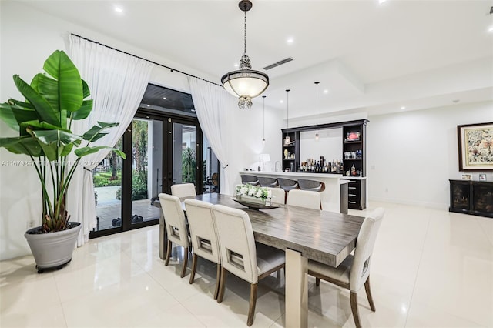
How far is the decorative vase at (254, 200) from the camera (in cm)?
264.6
